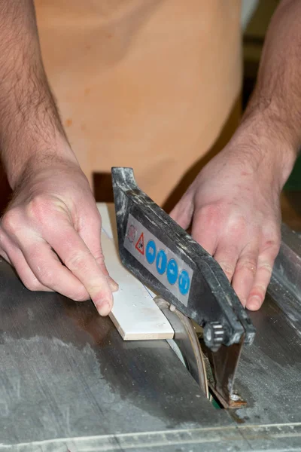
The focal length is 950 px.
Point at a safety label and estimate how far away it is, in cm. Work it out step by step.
Location: (159, 259)
Endpoints: (127, 222), (188, 297)
Size in the image = sqrt((188 - 127)**2 + (297 - 222)**2) = 97 px
Actual size ~ 9.5 cm
Depth = focal length * actual size / size in the image = 950 * 9.5 / 97 = 93.0 cm
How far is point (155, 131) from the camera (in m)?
1.349
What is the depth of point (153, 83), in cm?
131.8
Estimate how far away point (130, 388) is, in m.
0.833
